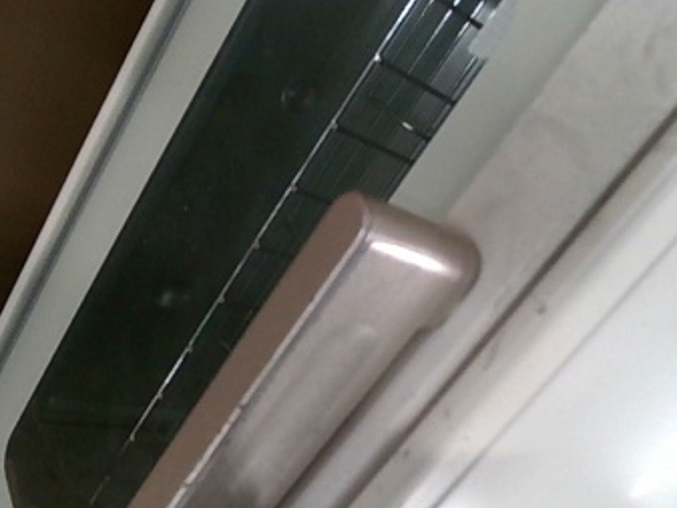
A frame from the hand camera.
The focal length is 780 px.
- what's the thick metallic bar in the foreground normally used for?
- It's a handle, gripped to pull something open or push it shut.
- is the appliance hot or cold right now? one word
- Unknown
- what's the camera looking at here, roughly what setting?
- Close-up of an oven front
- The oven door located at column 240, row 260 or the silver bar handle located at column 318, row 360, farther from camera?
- The oven door
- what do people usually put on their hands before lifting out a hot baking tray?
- Oven mitts
